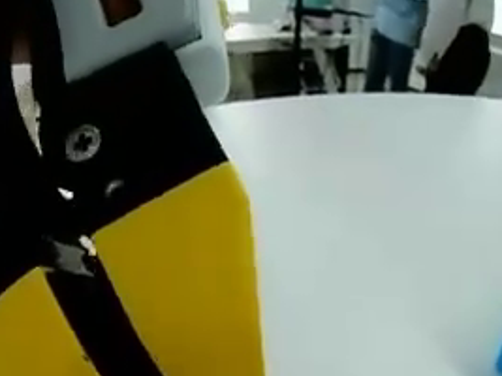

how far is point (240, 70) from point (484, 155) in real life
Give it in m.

2.570 meters

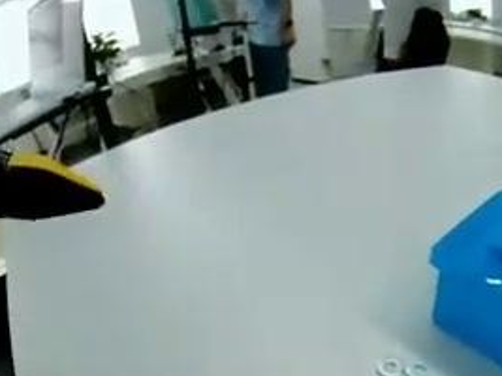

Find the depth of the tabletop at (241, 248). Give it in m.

0.323 meters

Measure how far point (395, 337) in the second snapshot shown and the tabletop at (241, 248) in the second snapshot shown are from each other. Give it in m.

0.150 meters

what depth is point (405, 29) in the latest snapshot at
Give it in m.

1.448 meters

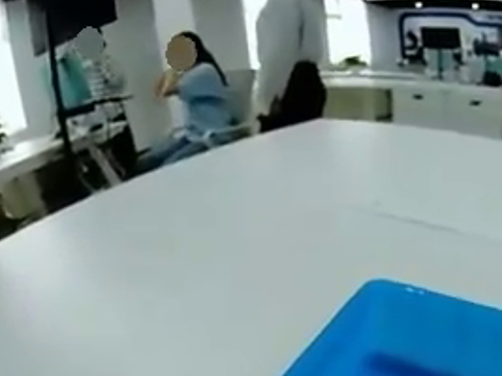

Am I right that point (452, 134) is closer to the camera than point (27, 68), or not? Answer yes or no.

Yes

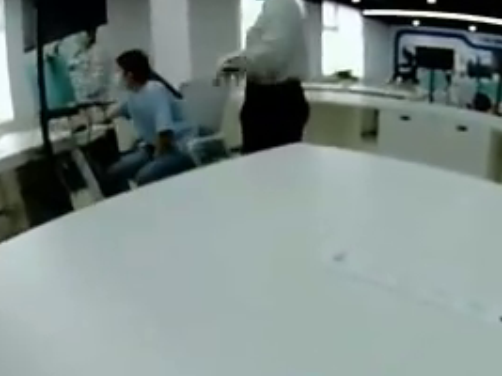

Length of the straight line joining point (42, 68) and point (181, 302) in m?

1.549 meters

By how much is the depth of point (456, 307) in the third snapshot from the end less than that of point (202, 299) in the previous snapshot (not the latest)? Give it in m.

0.119 meters

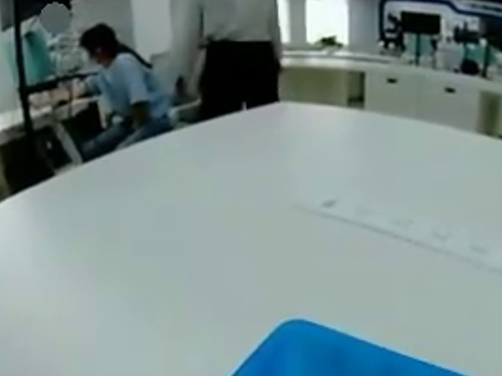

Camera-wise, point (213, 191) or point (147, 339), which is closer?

Point (147, 339)

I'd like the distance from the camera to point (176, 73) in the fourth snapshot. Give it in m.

4.047 meters

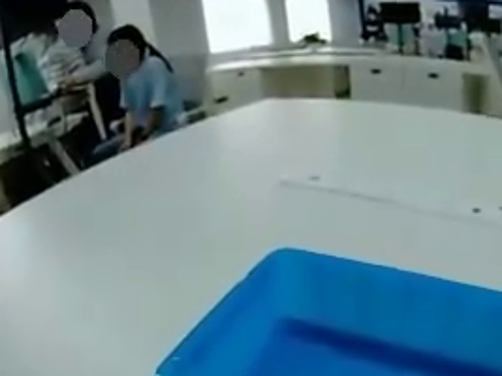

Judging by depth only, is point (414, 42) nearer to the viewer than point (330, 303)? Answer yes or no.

No

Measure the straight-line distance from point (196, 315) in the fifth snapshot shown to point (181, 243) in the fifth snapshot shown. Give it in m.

0.112 meters

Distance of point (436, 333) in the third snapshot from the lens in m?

0.190 meters

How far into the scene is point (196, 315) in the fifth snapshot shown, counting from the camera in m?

0.273 meters

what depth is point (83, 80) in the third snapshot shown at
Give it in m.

1.588 meters

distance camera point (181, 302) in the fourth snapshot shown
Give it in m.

0.378 meters

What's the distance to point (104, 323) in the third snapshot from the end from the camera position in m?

0.346 meters

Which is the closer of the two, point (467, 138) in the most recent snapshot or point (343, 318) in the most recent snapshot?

Point (343, 318) in the most recent snapshot

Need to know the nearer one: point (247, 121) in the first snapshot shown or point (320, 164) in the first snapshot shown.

Point (320, 164) in the first snapshot shown

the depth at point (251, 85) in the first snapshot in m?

2.862 meters

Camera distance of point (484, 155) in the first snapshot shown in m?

0.494 meters

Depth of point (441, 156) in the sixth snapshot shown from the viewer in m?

0.540 meters

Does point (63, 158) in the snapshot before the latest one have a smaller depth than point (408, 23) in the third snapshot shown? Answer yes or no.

Yes

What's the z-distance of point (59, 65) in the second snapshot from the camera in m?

0.717 meters

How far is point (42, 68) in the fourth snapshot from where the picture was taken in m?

1.504 meters

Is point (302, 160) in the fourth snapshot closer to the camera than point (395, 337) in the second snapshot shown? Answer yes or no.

No

